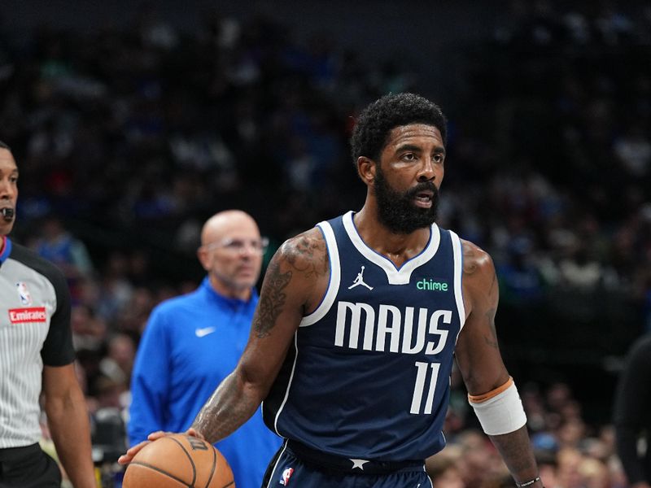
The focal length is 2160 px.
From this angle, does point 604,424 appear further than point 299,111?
No

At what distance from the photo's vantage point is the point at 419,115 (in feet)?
25.5

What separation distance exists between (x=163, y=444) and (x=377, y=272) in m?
1.02

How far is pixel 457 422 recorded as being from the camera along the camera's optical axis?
23.9 metres

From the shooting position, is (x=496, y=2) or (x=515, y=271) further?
(x=496, y=2)

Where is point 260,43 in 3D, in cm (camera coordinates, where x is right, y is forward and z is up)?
(-111, 3712, 345)

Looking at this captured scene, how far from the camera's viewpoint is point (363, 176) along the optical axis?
7.97 m

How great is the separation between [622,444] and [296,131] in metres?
25.1

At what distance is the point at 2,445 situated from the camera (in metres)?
8.13

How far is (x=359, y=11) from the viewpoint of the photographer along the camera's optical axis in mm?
41969

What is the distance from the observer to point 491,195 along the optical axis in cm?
3606

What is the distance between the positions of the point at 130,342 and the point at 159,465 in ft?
43.1

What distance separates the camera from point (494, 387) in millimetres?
8352

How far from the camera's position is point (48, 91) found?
1211 inches

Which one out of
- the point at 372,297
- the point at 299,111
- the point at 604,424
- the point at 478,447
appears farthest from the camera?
the point at 299,111

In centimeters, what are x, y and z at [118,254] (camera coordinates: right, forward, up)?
(-260, 2708, -13)

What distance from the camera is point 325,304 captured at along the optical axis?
7.61 metres

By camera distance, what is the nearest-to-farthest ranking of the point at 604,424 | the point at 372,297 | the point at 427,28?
the point at 372,297 < the point at 604,424 < the point at 427,28

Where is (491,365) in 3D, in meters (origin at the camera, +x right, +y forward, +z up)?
(0.64, 8.29, -0.47)

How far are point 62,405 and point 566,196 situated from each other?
2837cm

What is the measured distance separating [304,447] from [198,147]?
84.3ft

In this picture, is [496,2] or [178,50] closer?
[178,50]

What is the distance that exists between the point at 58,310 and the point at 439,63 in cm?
3355
